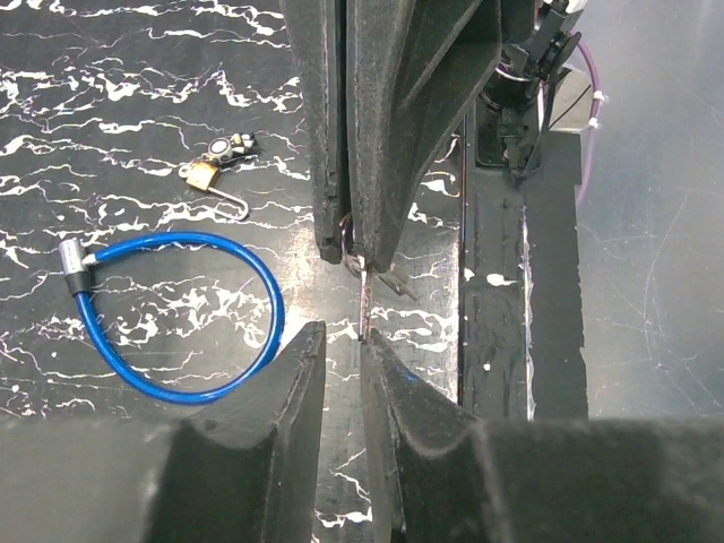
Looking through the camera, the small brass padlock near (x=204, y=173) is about 54 cm away.
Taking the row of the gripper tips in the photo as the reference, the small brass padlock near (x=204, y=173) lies above it.
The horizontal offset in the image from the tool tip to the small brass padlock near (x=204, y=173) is 16 cm to the left.
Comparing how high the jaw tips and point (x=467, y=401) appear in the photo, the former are higher.
